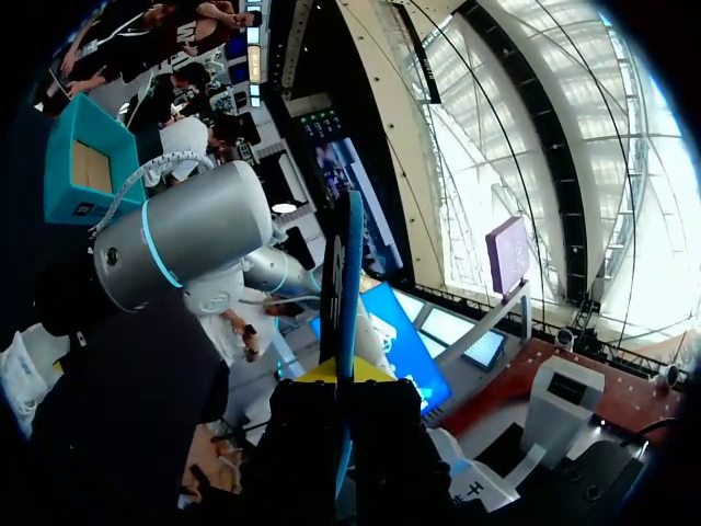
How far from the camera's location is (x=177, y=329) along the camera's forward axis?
25.73 inches

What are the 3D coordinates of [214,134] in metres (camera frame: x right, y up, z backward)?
(-0.959, 0.958, -1.246)

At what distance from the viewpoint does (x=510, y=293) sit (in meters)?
2.028

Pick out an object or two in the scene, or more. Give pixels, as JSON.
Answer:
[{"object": "insole", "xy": [345, 275]}]

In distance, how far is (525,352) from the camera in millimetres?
2024

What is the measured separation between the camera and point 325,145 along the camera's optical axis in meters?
6.693

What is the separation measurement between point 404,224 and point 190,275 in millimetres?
6706

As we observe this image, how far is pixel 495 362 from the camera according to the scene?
2.202 meters

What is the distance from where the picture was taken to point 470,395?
1.979 metres

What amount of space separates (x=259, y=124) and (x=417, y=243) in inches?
259.66

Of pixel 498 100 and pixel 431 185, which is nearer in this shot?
pixel 498 100

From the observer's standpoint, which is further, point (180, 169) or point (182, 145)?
point (180, 169)

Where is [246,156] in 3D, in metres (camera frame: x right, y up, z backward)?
(-2.529, 2.798, -4.902)

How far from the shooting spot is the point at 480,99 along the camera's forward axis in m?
3.216

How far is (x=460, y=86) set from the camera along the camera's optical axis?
3.448 m

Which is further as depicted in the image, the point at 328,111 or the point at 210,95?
the point at 328,111

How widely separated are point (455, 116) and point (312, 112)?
4.493 m

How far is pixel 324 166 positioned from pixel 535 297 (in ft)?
22.044
